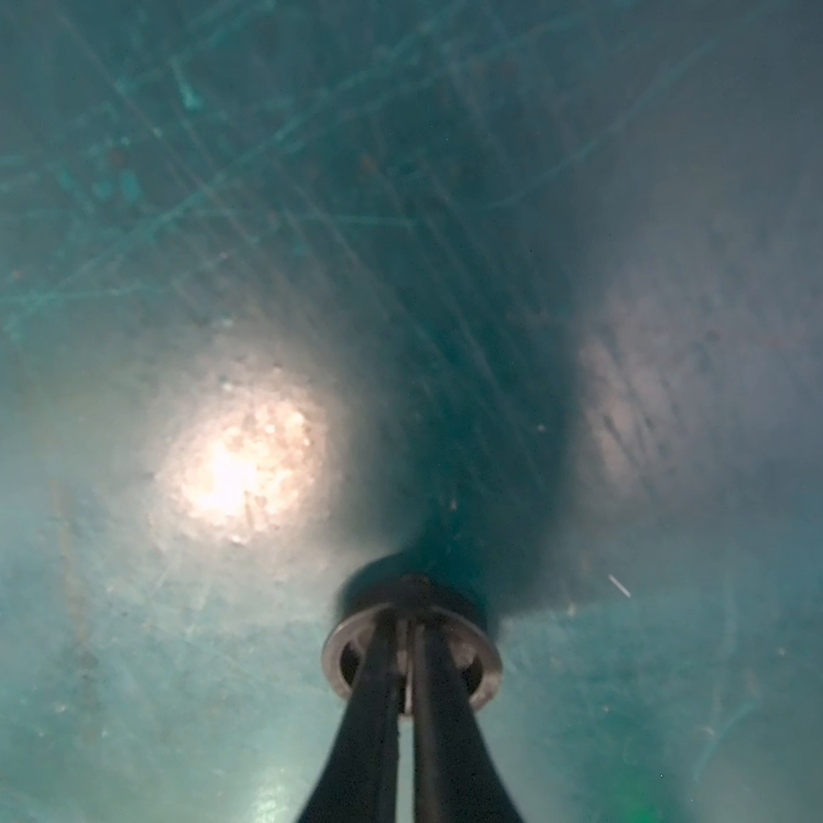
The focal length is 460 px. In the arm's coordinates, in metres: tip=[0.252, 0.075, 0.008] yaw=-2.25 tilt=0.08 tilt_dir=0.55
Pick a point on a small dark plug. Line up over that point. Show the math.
Small dark plug: pixel (483, 662)
Spot straight below the gripper: (395, 641)
Error right in the picture ≈ 0.017 m
Error up in the picture ≈ 0.001 m
Picture right, in the arm's axes = (cos(yaw), sin(yaw)) = (cos(-2.25), sin(-2.25)) = (-0.628, -0.778)
Picture up, in the arm's axes = (-sin(yaw), cos(yaw)) = (0.778, -0.628)
Move = error right * picture right + error up * picture up = 0.017 * (-0.628, -0.778) + 0.001 * (0.778, -0.628) = (-0.010, -0.014) m
New position = tip + move = (0.252, 0.075) + (-0.010, -0.014) = (0.242, 0.061) m
Distance to move = sqrt((-0.010)^2 + (-0.014)^2) = 0.017 m
Lined up already (within 0.02 m)? 0.017 < 0.02, so yes
